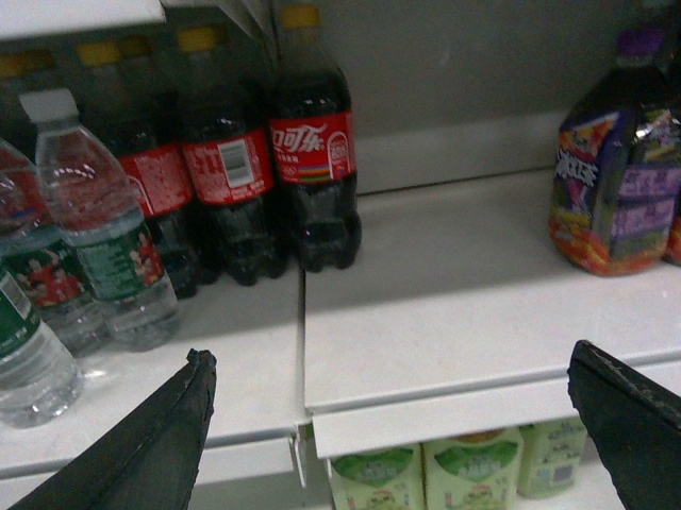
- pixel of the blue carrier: No blue carrier visible.
